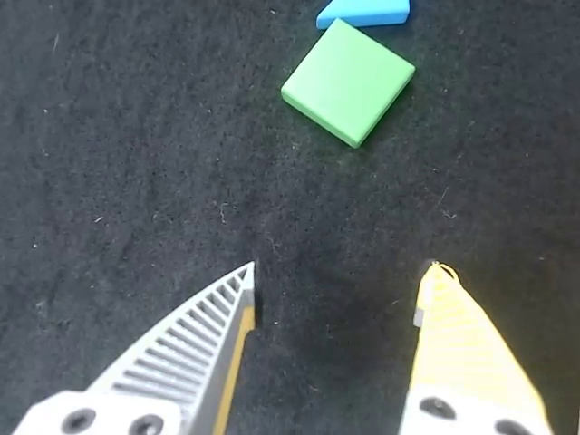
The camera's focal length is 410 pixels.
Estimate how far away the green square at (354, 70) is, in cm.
15.1
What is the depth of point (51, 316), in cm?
15.8
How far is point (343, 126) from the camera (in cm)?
14.9
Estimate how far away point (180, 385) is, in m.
0.082
